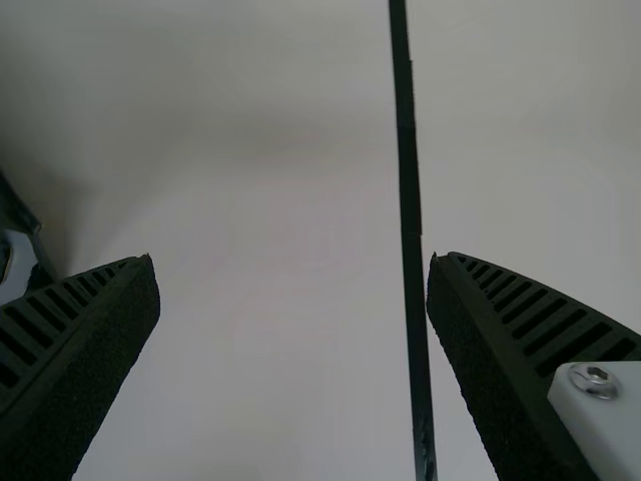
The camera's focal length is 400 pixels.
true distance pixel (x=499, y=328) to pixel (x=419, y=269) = 27.9 cm.
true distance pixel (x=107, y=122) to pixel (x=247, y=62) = 15.4 cm.
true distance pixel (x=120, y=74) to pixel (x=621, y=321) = 53.3 cm.
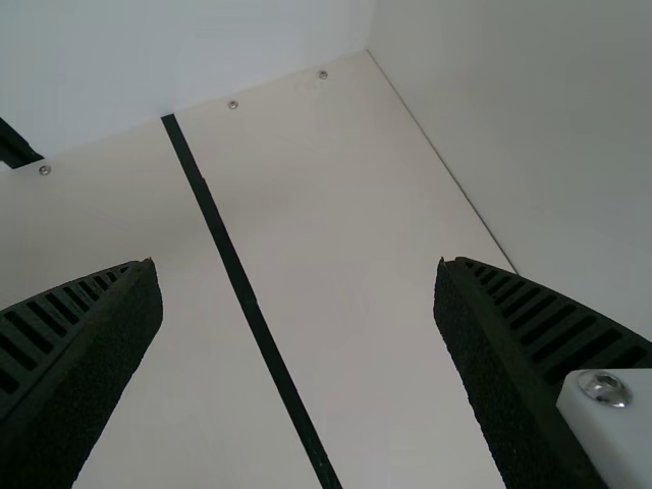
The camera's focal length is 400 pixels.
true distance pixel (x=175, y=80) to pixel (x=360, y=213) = 29.0 cm.
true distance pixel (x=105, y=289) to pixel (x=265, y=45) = 50.9 cm.
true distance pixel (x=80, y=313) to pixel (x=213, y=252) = 40.6 cm.
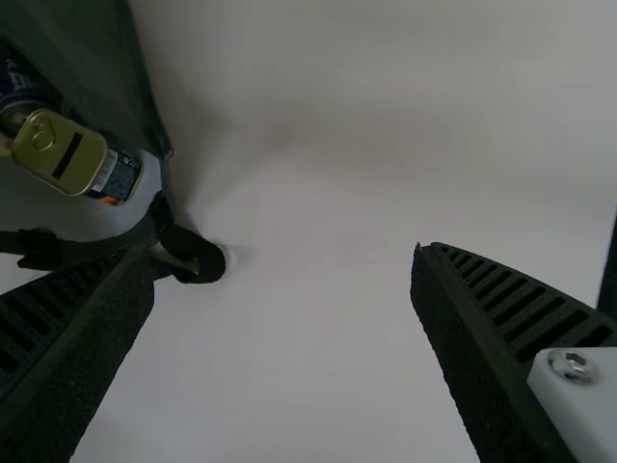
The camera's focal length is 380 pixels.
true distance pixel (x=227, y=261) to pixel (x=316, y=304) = 8.3 cm.
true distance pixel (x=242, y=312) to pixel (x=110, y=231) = 15.1 cm.
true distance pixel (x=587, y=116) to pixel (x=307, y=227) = 21.8 cm.
